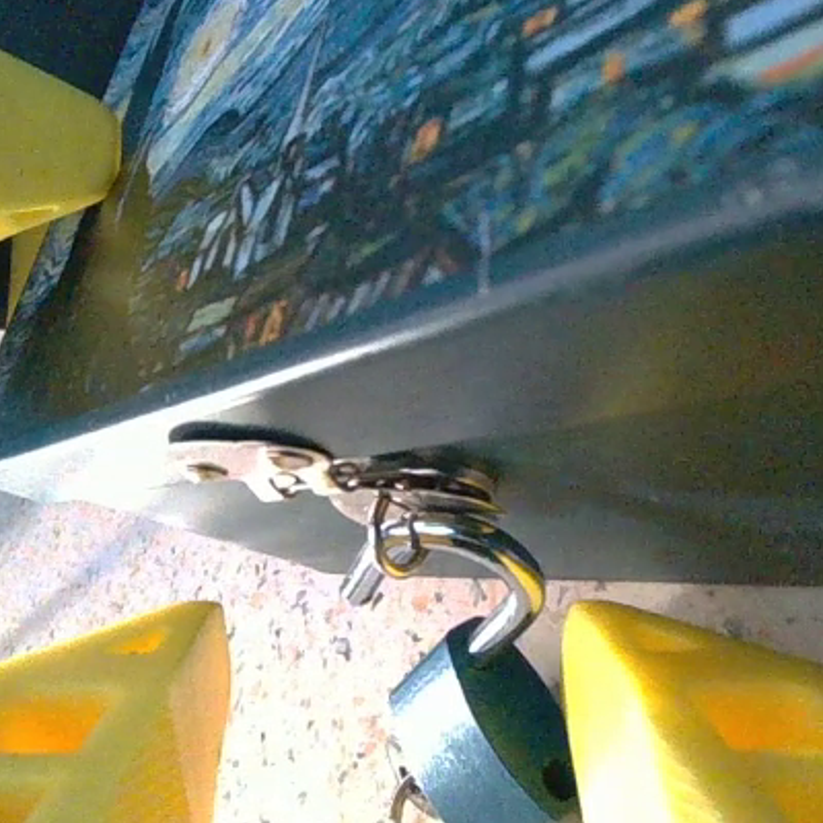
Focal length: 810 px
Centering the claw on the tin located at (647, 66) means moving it 0 in to the right and 3 in up.
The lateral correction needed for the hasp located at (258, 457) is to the left.
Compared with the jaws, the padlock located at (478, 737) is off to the right.
